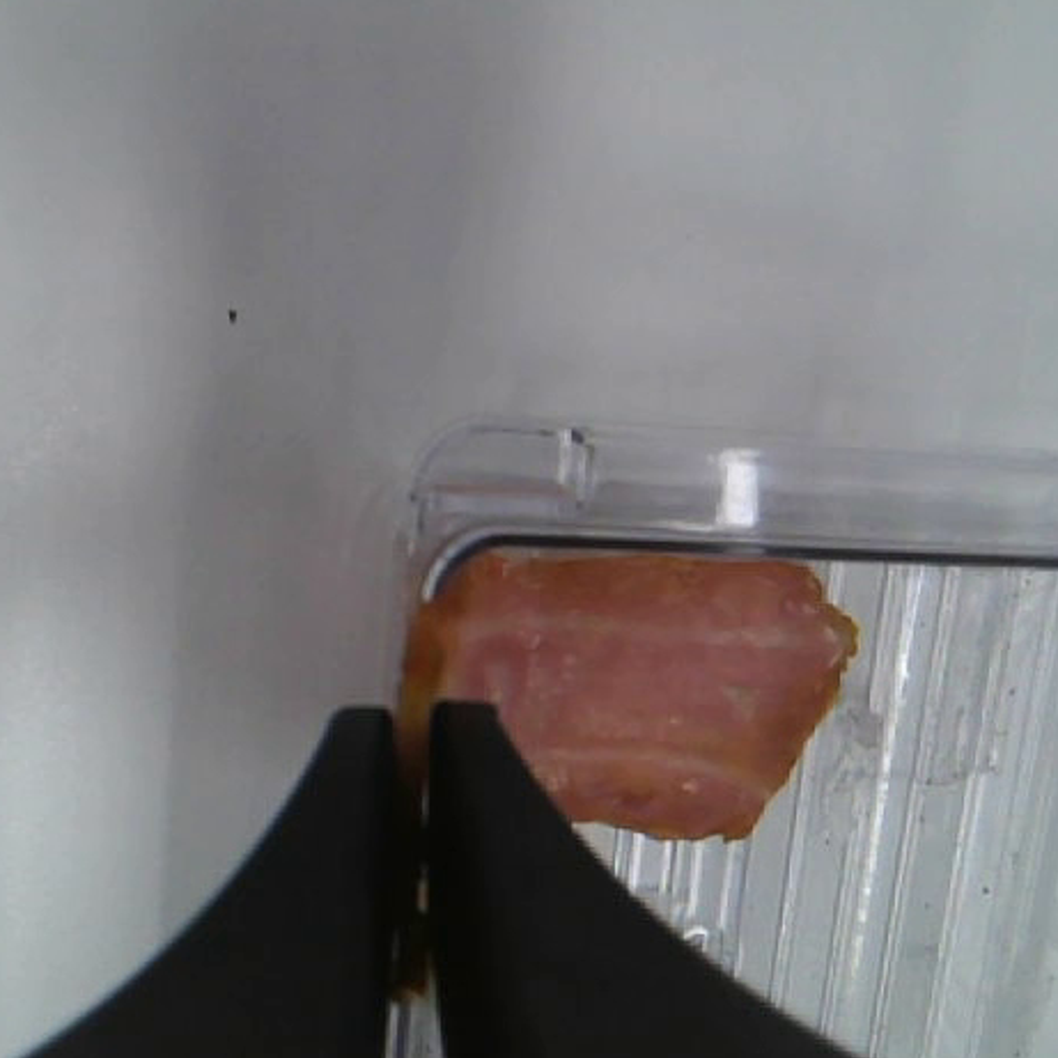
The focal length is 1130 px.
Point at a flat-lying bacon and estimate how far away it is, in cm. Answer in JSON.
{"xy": [664, 687], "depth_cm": 18.8}
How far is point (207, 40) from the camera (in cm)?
16.4
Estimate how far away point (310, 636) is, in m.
0.182
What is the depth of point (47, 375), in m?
0.167
